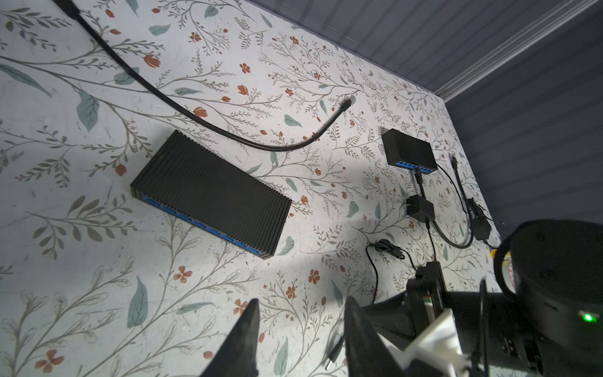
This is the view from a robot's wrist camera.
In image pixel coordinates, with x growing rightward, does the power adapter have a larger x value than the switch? Yes
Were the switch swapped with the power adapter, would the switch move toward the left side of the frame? No
